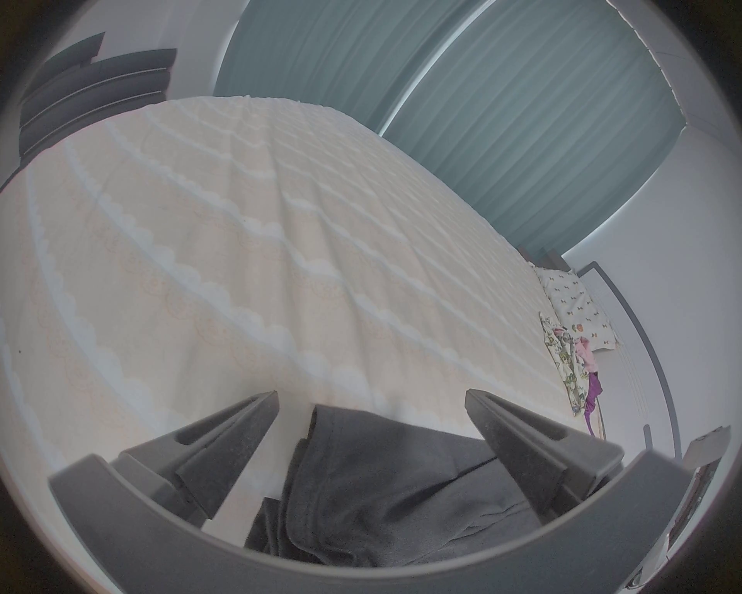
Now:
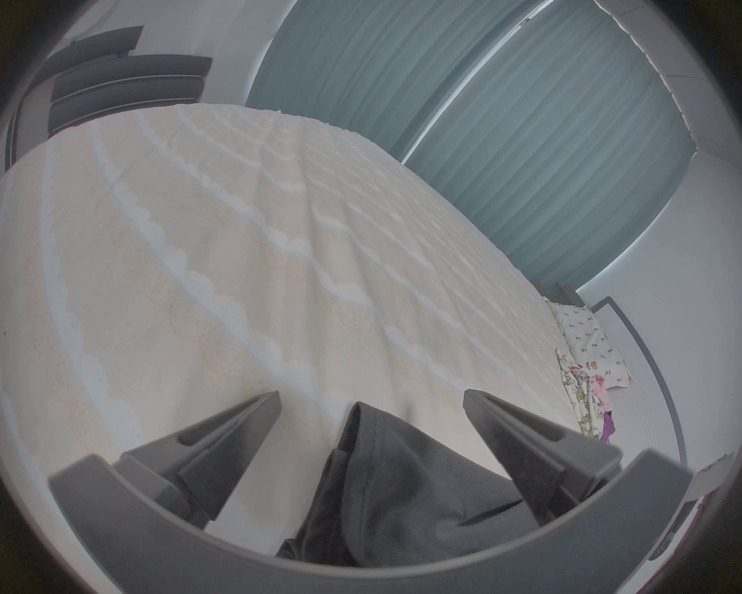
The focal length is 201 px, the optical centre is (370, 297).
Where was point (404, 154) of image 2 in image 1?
[382, 124]
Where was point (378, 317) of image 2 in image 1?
[348, 286]
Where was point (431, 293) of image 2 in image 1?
[402, 262]
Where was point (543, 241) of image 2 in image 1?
[527, 207]
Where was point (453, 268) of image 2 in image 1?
[427, 237]
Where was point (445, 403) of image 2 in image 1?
[413, 360]
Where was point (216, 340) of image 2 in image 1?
[207, 318]
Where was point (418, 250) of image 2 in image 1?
[390, 222]
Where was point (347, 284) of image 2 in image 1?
[318, 259]
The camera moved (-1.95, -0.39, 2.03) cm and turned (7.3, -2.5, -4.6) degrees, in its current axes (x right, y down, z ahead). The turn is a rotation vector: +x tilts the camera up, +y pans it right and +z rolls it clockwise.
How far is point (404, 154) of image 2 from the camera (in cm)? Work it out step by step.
Same point in image 1: (382, 124)
Lens distortion: too large to triangulate
Estimated depth ≈ 120.4 cm
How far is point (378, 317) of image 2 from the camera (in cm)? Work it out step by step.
Same point in image 1: (348, 286)
Lens distortion: small
With the camera's turn undone = (348, 286) rotated by (-7.3, 2.5, 4.6) degrees = (357, 310)
Parallax in x = 357 - 378 = -21 px
Pixels from centre = 357 - 370 = -13 px
Depth = (focal length × move right - pixels from centre × move ahead) / parallax = (201 × (-1.95) - (-13) × 2.03) / (-21) = (-391.95 - (-26.39)) / (-21) = -365.56 / (-21) = 17.4 cm
